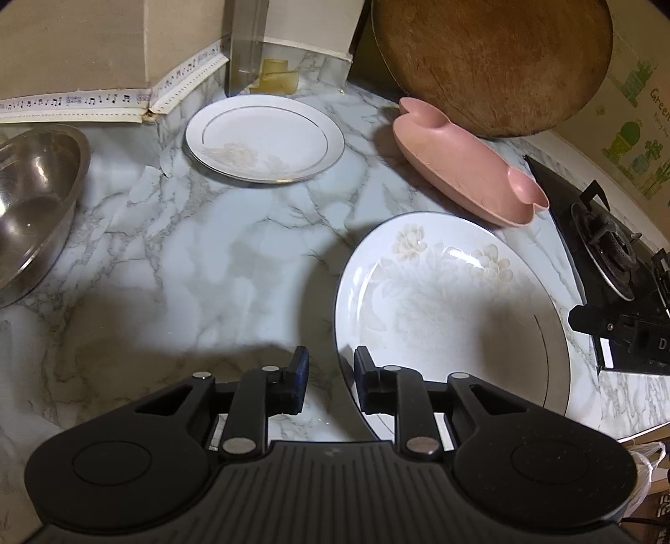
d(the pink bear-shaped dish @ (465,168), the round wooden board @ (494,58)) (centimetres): 18.1
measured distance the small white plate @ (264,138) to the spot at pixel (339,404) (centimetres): 25.1
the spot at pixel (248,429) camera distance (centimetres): 6.6
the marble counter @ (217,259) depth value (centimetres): 21.0
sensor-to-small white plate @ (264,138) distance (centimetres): 28.6
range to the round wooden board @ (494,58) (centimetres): 31.4
